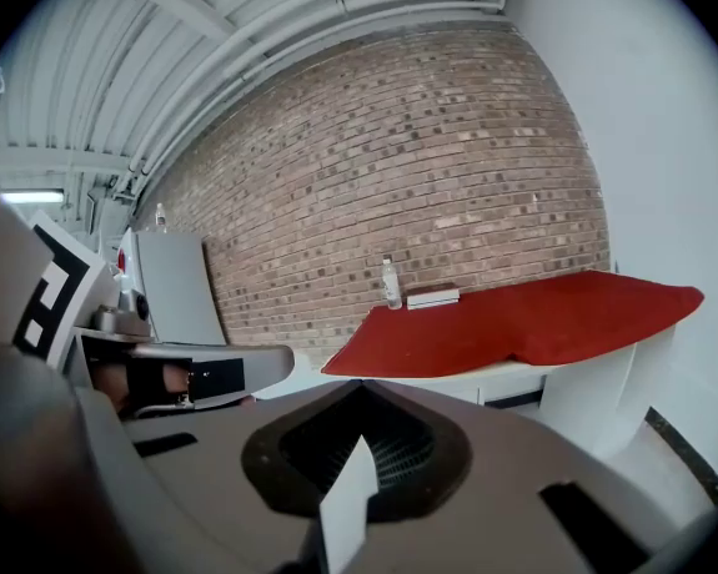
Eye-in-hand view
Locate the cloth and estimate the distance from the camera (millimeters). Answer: (518, 318), 418 millimetres
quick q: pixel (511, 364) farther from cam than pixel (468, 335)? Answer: no
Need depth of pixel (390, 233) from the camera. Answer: 909 millimetres
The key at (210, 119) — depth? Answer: not in the image
